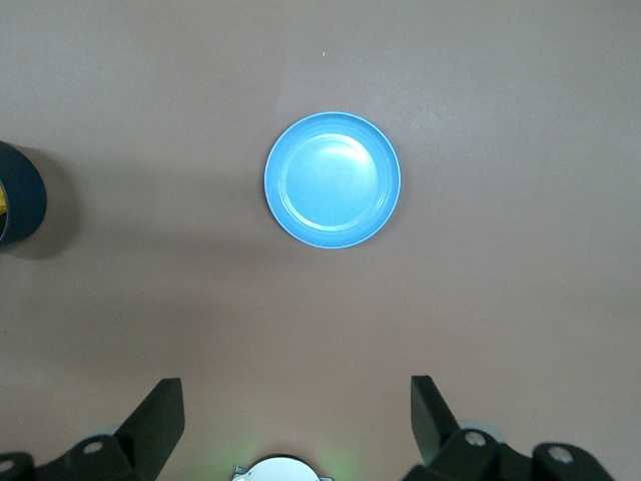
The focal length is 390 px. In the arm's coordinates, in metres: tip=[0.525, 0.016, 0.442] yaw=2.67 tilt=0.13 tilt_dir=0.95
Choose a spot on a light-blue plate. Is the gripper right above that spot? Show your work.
Light-blue plate: pixel (333, 170)
Where the gripper would land: (317, 213)
Gap right in the picture ≈ 0.023 m
Gap up in the picture ≈ 0.062 m
Picture right, in the arm's axes = (cos(yaw), sin(yaw)) = (cos(2.67), sin(2.67)) = (-0.891, 0.454)
Picture up, in the arm's axes = (-sin(yaw), cos(yaw)) = (-0.454, -0.891)
Move = gap right × picture right + gap up × picture up = 0.023 × (-0.891, 0.454) + 0.062 × (-0.454, -0.891) = (-0.049, -0.045) m
Goal = tip + move = (0.525, 0.016) + (-0.049, -0.045) = (0.476, -0.029) m
Distance to move = √((-0.049)² + (-0.045)²) = 0.067 m
Lined up (within 0.02 m)? 0.067 ≥ 0.02, so no
